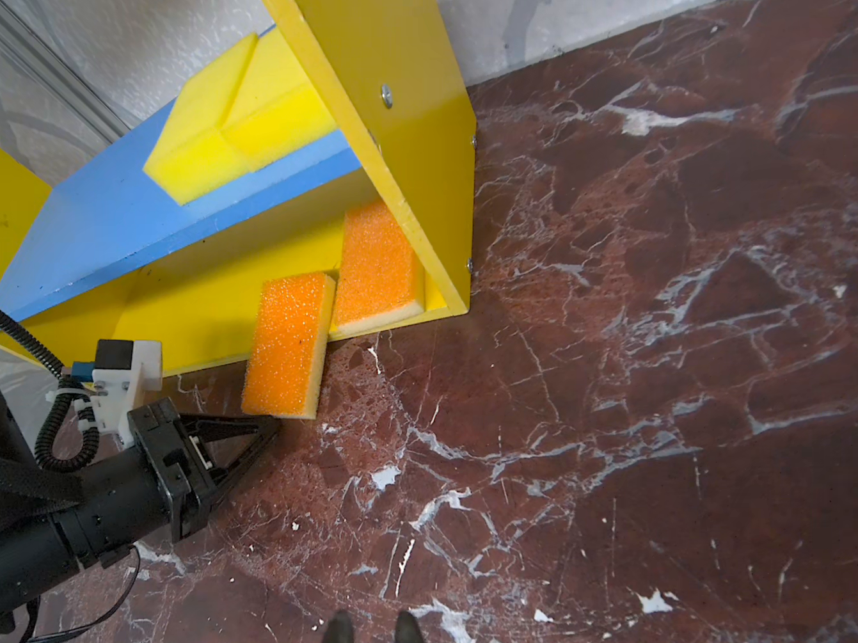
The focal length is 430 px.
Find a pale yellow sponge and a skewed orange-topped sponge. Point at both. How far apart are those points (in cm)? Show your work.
Pale yellow sponge: at (196, 162), depth: about 25.5 cm
Skewed orange-topped sponge: at (294, 309), depth: about 36.9 cm
Difference in the image plane: about 7.4 cm
Depth difference = 36.9 - 25.5 = 11.4 cm
Straight-line distance = sqrt(difference in the image plane^2 + depth difference^2) = sqrt(7.4^2 + 11.4^2) = 13.6 cm
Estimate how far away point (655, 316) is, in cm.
24.6
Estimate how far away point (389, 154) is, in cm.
21.1
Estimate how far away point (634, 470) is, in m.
0.220
